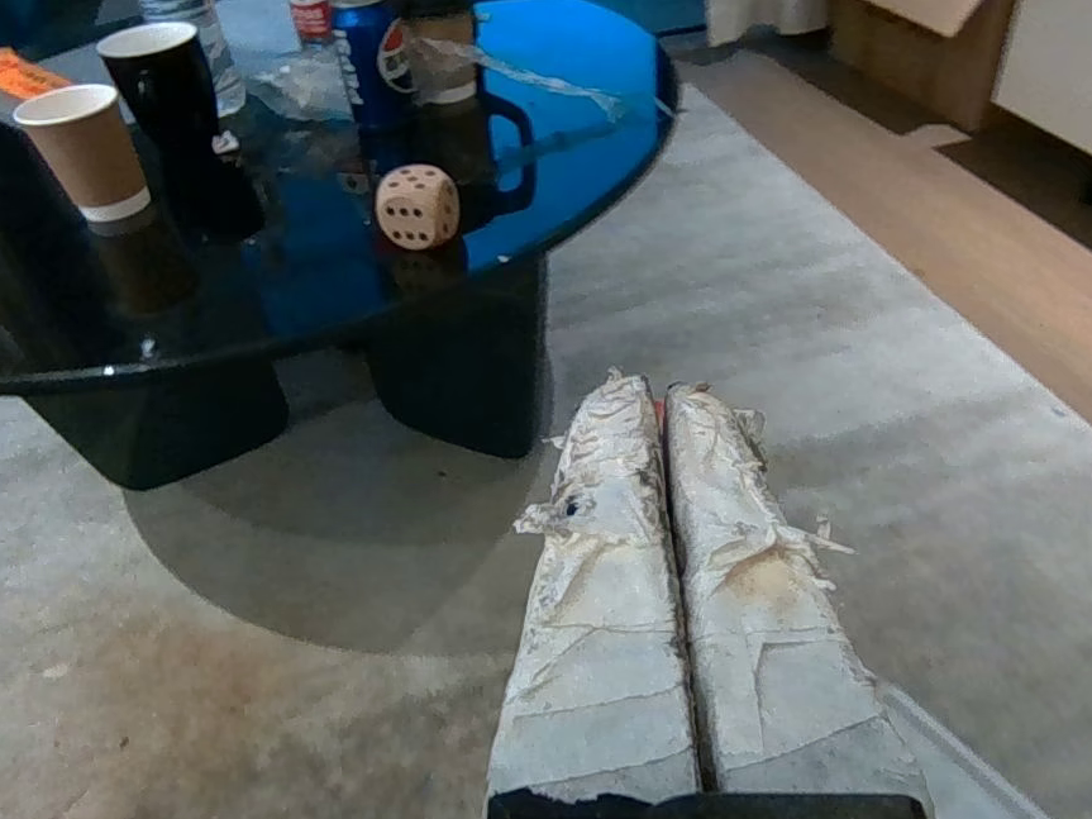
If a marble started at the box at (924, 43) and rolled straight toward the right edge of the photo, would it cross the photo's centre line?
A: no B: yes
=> A
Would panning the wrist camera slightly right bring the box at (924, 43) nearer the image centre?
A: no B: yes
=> B
